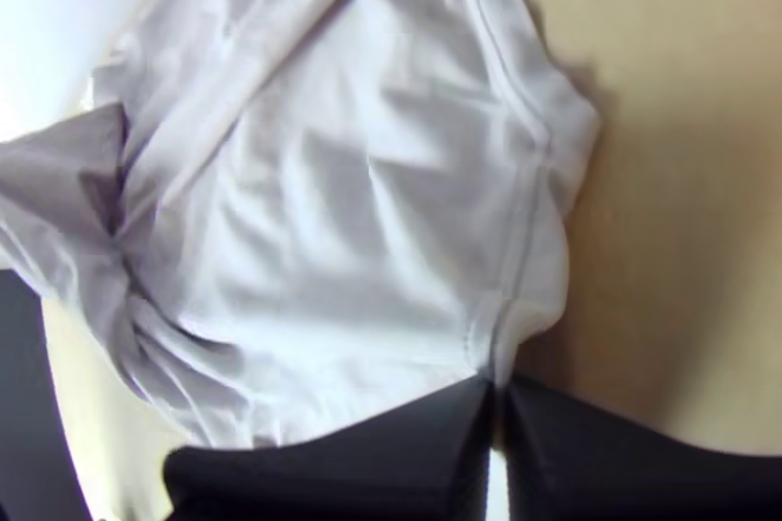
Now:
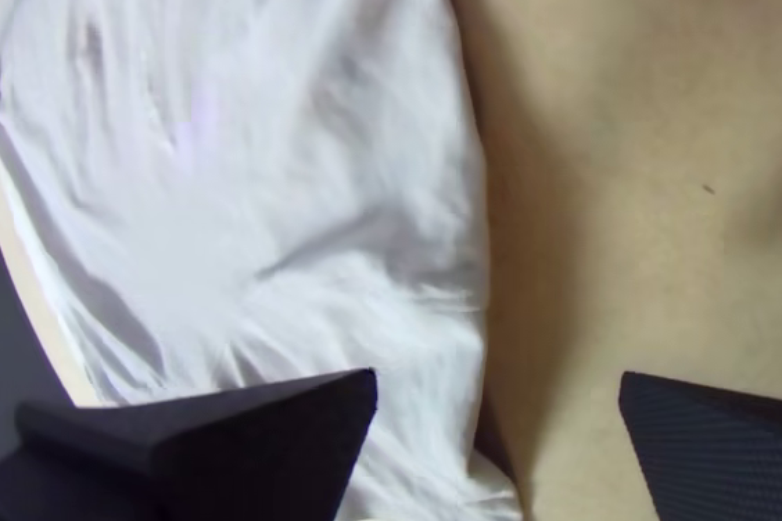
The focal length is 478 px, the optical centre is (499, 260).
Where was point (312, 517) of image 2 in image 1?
on the gripper
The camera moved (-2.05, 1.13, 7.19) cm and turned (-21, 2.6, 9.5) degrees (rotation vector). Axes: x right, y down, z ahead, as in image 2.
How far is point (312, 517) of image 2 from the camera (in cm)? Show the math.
Same point in image 1: it moves with the camera, so can't triangulate
Depth ≈ 7.8 cm
